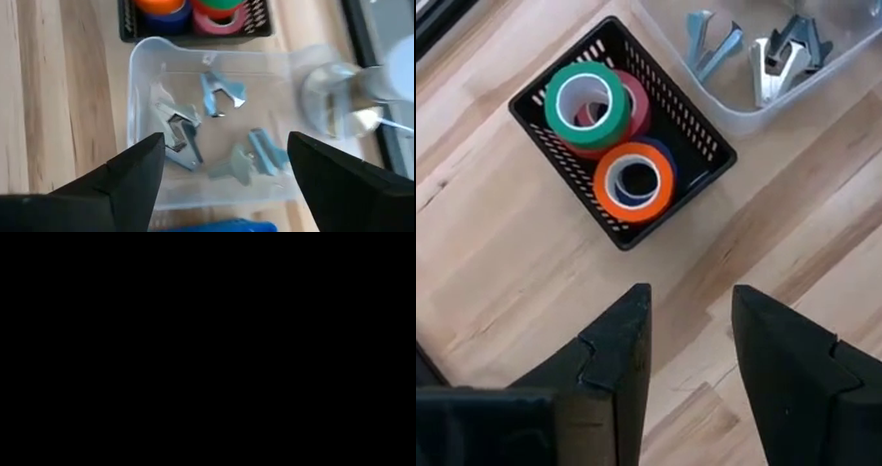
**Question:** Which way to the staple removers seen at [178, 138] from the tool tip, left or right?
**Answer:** Left

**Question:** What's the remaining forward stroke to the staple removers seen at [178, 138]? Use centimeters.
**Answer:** 12.1 centimeters

